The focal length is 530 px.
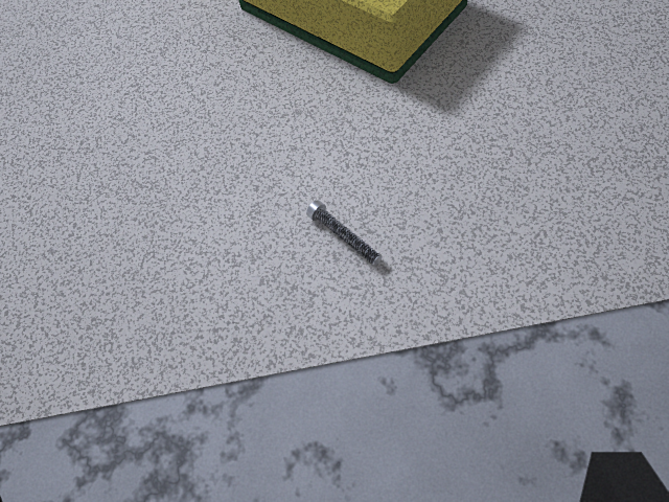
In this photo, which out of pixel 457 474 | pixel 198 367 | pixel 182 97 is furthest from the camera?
pixel 182 97

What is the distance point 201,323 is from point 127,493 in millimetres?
60

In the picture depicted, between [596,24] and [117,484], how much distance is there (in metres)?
0.27

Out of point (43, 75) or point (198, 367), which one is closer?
point (198, 367)

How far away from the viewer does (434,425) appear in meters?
0.17

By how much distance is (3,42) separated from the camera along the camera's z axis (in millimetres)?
278

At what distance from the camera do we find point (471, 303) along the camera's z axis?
19.0 cm

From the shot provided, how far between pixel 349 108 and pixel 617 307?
0.437 ft

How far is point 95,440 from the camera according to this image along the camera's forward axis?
0.18m

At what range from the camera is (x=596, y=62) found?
23.4cm

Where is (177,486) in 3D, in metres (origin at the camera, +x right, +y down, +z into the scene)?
(-0.051, 0.076, 0.173)

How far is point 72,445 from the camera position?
182 millimetres

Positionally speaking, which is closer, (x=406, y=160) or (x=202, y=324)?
(x=202, y=324)

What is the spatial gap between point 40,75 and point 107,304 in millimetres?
136

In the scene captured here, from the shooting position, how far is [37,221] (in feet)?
0.73

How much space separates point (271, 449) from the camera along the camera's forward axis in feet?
0.57

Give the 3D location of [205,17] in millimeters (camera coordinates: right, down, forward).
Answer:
(-66, -119, 271)

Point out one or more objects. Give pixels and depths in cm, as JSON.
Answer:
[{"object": "bolt", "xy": [342, 231], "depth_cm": 20.1}]
